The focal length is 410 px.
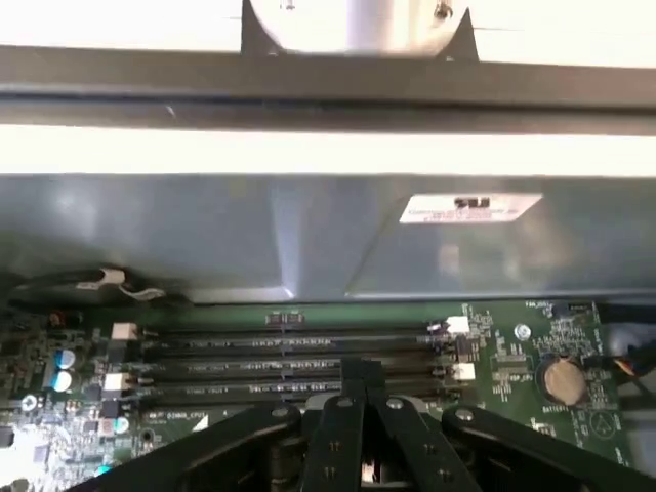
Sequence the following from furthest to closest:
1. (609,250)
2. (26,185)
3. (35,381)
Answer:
(35,381) → (609,250) → (26,185)

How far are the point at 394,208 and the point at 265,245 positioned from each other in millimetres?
44

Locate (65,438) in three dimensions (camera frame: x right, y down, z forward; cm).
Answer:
(-11.3, 8.0, 17.1)

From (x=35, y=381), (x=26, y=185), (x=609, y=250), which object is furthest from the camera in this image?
(x=35, y=381)

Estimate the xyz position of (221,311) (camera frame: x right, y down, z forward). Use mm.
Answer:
(-51, 29, 192)

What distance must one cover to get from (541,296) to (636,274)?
4.3cm

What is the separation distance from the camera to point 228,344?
187 mm

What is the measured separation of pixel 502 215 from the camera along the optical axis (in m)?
0.101

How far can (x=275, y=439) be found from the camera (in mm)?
99

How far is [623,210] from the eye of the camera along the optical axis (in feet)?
0.327

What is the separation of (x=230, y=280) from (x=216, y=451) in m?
0.082

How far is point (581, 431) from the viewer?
7.46 inches

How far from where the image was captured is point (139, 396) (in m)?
0.173

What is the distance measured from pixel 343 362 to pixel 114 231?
0.088 metres

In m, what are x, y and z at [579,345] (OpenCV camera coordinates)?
(0.126, 0.048, 0.202)

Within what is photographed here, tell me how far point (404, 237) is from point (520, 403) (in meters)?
0.129

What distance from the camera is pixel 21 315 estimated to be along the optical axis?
0.184 meters

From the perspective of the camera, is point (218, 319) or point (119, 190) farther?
point (218, 319)

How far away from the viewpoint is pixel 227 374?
0.601 ft

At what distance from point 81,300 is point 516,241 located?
6.89 inches

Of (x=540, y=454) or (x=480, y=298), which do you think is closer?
(x=540, y=454)

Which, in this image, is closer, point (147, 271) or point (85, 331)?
point (147, 271)

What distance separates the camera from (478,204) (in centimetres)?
9.3
